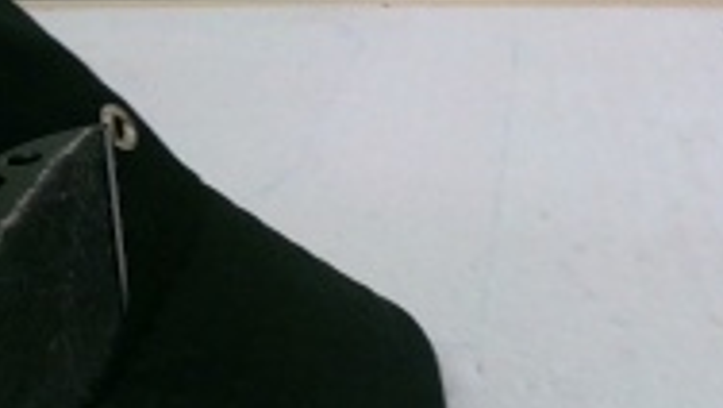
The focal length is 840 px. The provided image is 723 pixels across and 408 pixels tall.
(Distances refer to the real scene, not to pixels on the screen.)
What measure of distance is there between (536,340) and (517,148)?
0.10 metres

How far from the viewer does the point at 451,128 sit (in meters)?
0.31

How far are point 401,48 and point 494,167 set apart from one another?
0.383 feet

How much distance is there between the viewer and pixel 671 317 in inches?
8.58

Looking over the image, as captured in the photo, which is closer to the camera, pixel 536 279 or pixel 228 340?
pixel 228 340

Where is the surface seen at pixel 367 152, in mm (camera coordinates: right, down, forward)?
(2, -19, 304)

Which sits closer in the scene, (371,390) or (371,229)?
(371,390)

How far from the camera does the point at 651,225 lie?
0.826ft

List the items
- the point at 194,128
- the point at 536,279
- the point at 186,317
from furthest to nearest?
the point at 194,128 > the point at 536,279 > the point at 186,317

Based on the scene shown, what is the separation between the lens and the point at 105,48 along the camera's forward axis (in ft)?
1.36

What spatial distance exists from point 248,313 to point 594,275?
0.11 meters

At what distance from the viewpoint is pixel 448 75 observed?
0.36m

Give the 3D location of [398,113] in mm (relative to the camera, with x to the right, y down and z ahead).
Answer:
(14, -36, 330)

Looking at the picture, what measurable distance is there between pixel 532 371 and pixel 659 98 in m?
0.16

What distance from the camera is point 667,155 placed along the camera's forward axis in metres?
0.28

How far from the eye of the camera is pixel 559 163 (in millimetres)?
288

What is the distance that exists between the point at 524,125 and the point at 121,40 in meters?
0.22

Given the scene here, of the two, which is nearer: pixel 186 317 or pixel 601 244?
pixel 186 317

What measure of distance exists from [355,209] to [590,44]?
0.523 feet

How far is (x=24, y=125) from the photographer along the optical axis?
130mm

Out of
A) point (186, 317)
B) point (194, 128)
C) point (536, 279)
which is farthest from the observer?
point (194, 128)

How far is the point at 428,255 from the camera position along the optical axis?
0.25 m

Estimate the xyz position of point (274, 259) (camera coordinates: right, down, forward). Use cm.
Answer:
(-1.8, 1.1, 17.2)
